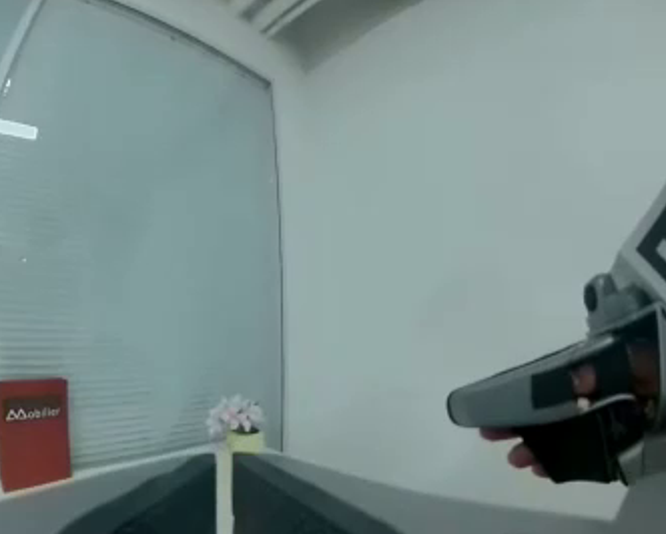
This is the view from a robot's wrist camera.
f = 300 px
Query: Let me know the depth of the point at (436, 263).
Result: 1083 millimeters
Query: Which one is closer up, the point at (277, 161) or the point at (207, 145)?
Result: the point at (207, 145)
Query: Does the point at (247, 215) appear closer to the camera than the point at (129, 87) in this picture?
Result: no
